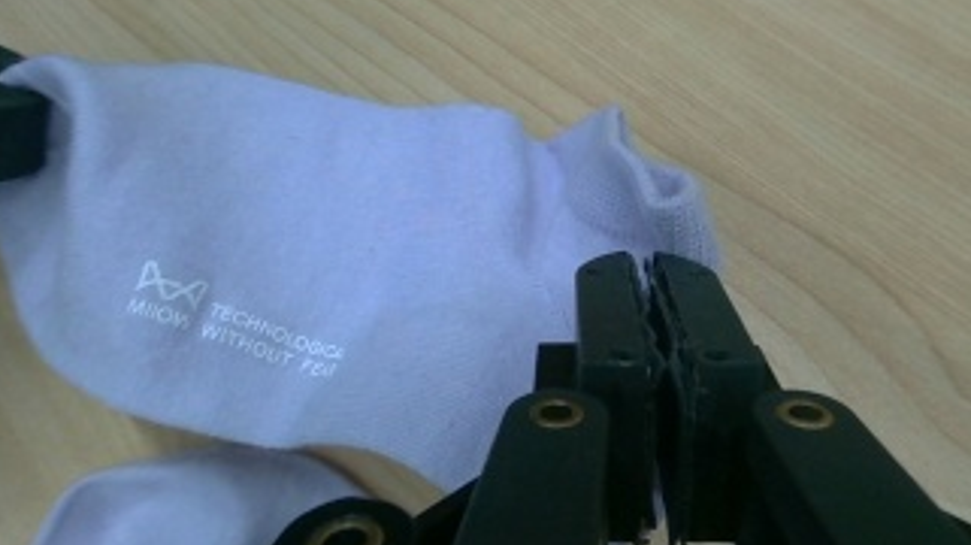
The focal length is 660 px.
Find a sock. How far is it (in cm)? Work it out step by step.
Pixel: (297, 252)
Opposite edges: (314, 444), (352, 98)
Apparent size = √((352 − 314)² + (444 − 98)²) = 348 px
Real size ≈ 8.4 cm
Distance = focal length × real size ÷ apparent size = 660 × 8.4 ÷ 348 = 15.9 cm
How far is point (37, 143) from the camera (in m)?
0.126
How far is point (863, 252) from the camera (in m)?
0.163
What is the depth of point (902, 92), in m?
0.183
